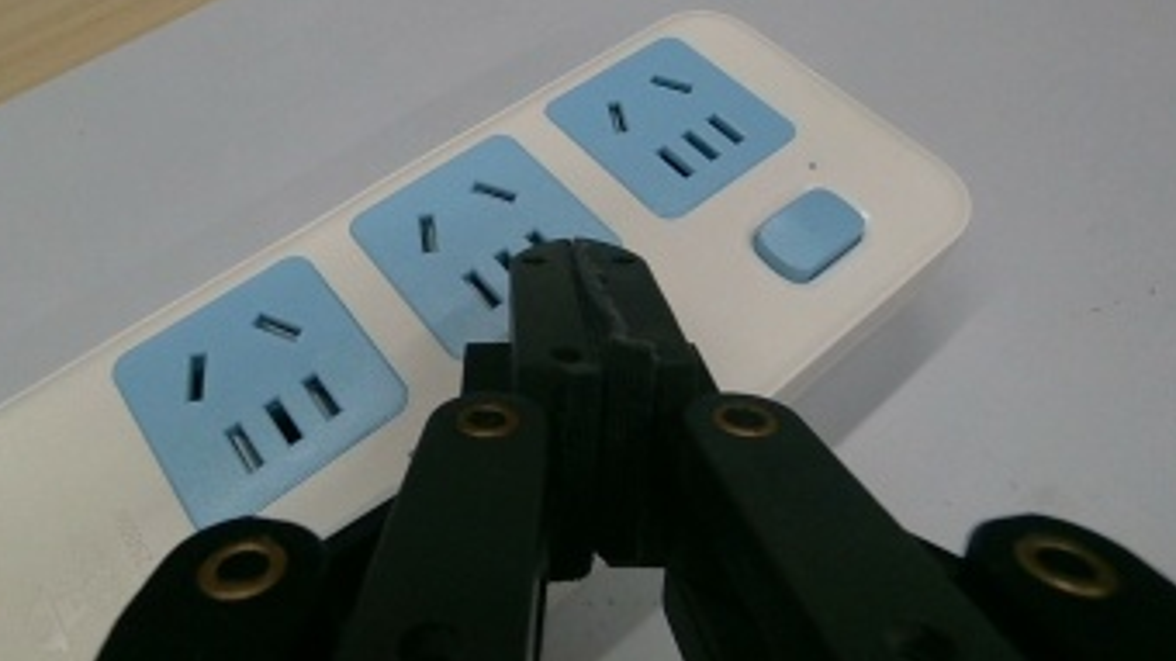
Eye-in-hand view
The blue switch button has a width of 0.012 metres.
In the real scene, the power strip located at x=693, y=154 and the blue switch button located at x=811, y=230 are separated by 0.025 metres, point to point.
